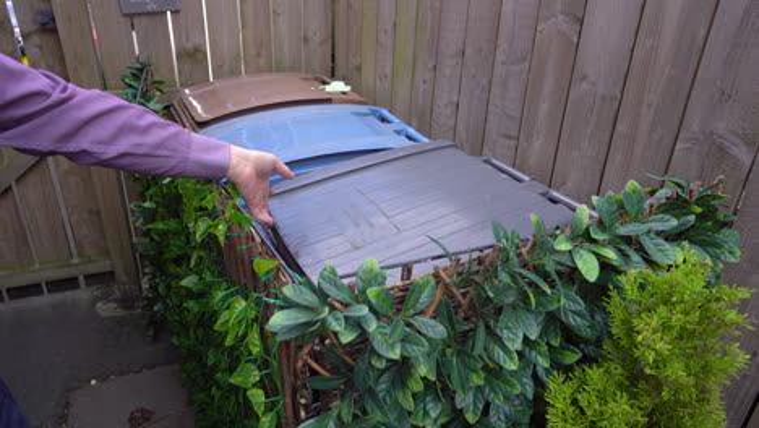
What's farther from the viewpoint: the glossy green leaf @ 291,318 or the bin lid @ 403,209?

The bin lid is deeper.

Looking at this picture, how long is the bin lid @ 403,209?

I'd say 602 millimetres.

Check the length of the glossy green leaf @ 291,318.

Approximately 76 millimetres.

